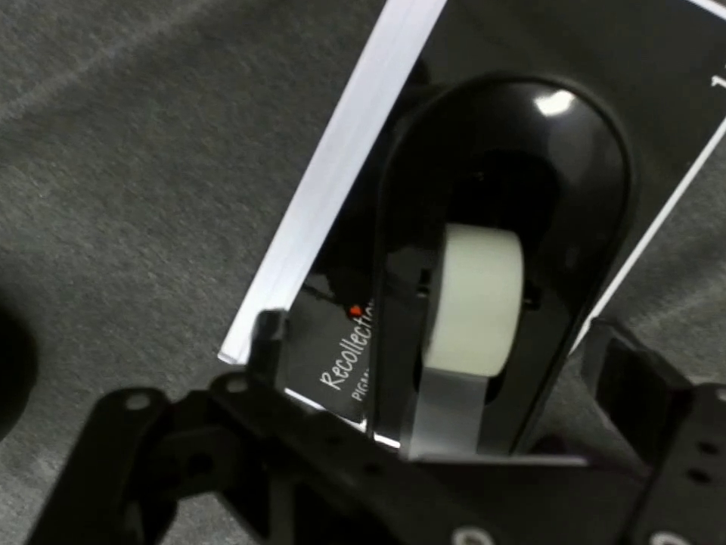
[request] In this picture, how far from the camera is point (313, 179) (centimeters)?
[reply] I'd say 20.8 centimeters.
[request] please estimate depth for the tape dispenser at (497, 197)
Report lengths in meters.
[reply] Its depth is about 0.150 meters.
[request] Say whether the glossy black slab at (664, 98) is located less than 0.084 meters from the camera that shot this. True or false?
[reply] false
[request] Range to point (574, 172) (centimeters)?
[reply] Roughly 14.3 centimeters from the viewpoint.
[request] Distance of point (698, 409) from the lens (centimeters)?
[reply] Roughly 11.1 centimeters.
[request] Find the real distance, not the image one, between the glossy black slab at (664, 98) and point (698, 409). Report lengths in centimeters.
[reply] About 12.6 centimeters, straight-line.
